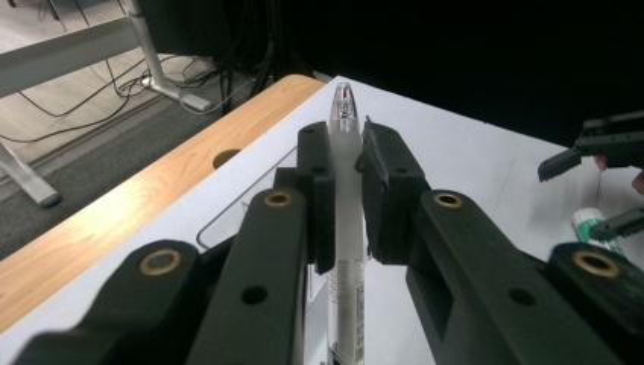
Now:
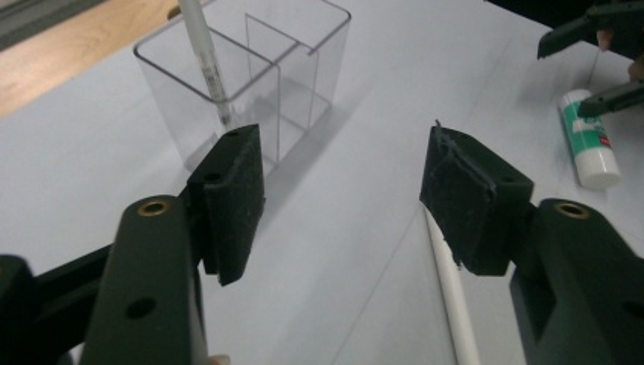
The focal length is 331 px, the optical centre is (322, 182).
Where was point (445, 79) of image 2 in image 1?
hidden
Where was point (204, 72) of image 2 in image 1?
hidden
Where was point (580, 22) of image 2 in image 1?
[571, 152]
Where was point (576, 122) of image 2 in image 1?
[590, 241]
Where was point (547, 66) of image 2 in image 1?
[554, 181]
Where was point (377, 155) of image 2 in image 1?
[402, 289]
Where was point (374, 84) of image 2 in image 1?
hidden
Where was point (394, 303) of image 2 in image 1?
out of view
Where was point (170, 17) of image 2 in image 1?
[217, 164]
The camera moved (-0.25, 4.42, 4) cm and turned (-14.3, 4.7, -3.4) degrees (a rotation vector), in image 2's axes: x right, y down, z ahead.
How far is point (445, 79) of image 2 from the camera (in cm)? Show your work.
Match in image 1: hidden, so can't triangulate
Depth by eye: about 33.1 cm
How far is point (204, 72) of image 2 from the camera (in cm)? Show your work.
Match in image 1: hidden, so can't triangulate
Depth by eye: about 18.9 cm
